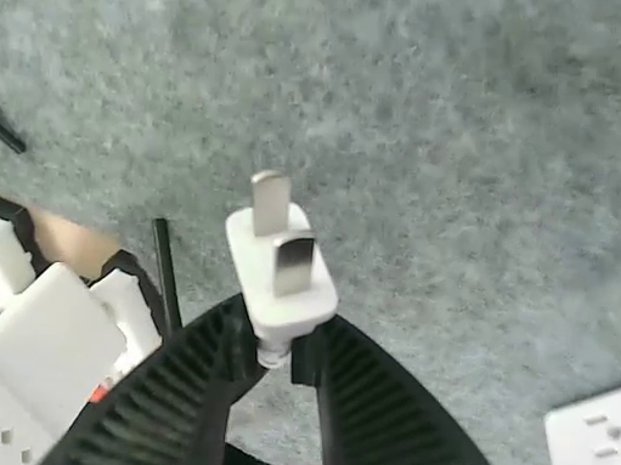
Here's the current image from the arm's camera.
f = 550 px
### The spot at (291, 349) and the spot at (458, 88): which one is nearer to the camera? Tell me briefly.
The spot at (291, 349) sits closer.

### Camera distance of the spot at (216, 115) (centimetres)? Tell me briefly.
Depth: 17.8 cm.

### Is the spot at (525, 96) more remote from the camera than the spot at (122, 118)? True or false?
false

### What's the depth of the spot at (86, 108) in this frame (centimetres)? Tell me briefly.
18.7 cm, roughly.

